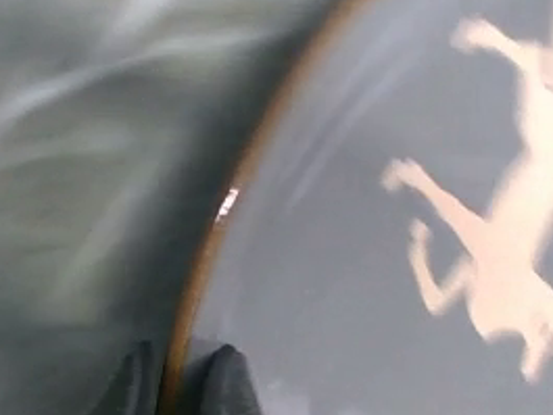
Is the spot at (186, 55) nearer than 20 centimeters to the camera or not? yes
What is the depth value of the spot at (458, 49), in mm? roughly 189 millimeters
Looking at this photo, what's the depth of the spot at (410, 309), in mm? roughly 196 millimeters
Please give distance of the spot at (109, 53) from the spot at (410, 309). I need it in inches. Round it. roughly 4 inches
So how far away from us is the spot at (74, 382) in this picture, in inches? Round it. roughly 6 inches
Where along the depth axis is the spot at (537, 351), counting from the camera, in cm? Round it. roughly 23 centimeters
